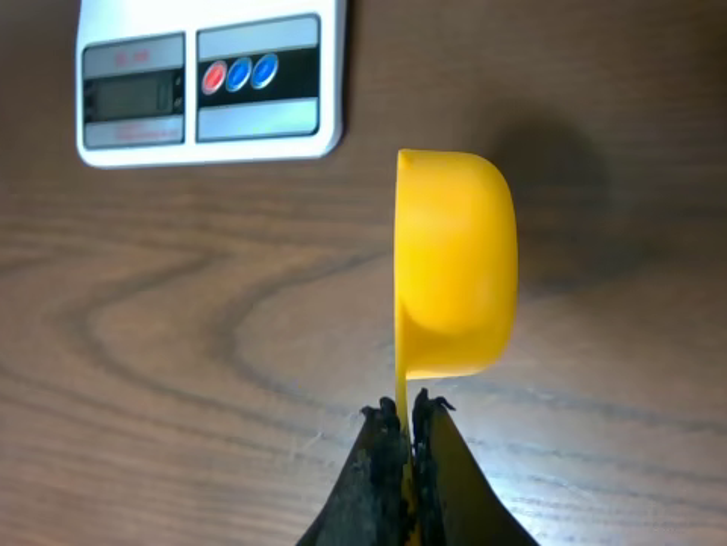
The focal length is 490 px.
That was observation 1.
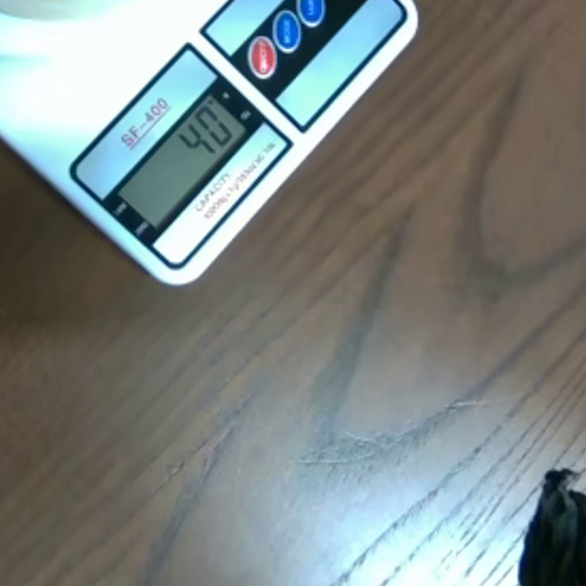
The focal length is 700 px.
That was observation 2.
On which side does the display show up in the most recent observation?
left
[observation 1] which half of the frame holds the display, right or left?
left
